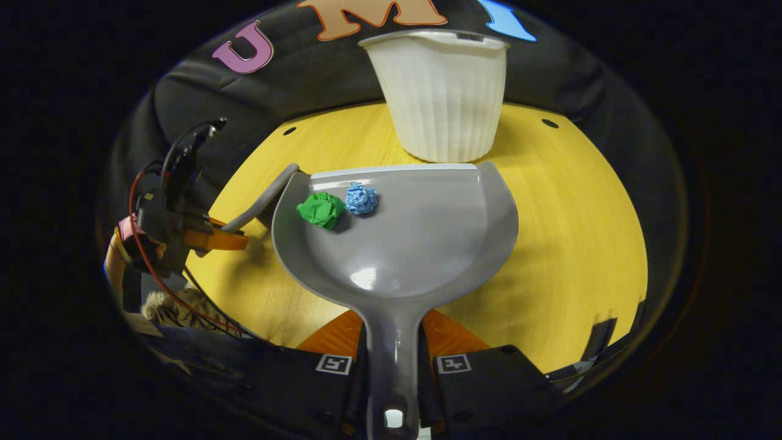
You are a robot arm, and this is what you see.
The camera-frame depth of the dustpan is 16.4 cm.
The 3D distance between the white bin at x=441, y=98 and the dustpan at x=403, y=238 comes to 17.6 cm.
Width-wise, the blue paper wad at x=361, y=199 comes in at 2.9 cm.
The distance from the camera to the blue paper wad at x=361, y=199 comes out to 17.1 cm.
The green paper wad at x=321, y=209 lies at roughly 17.0 cm from the camera.
